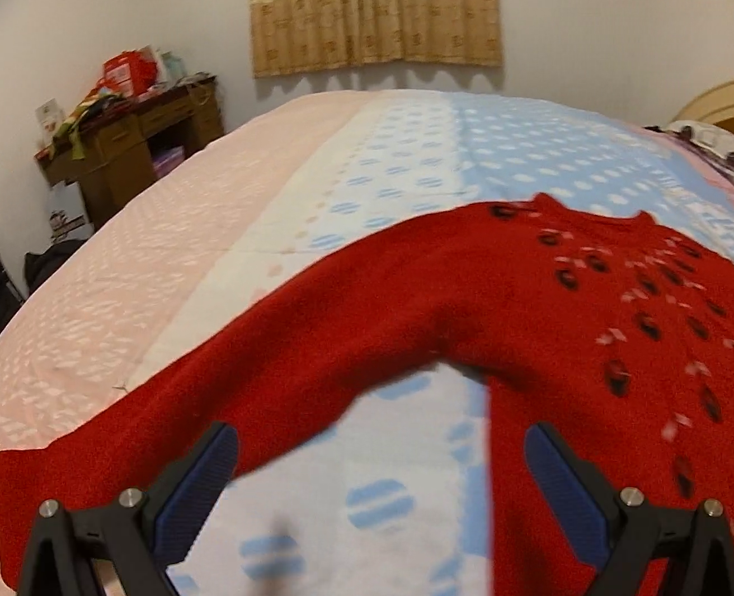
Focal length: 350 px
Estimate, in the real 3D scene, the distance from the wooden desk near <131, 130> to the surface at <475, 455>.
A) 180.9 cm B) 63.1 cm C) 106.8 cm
A
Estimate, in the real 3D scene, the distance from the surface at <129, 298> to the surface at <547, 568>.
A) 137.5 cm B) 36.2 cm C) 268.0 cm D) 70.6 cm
B
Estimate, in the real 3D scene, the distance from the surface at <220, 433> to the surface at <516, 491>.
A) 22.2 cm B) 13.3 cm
B
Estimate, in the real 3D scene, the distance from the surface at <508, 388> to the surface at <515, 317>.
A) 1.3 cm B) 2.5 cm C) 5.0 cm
C
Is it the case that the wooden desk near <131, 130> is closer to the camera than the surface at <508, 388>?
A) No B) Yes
A
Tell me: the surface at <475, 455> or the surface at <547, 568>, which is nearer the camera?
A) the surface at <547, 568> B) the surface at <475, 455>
A
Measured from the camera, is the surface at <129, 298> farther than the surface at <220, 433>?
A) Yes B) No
A
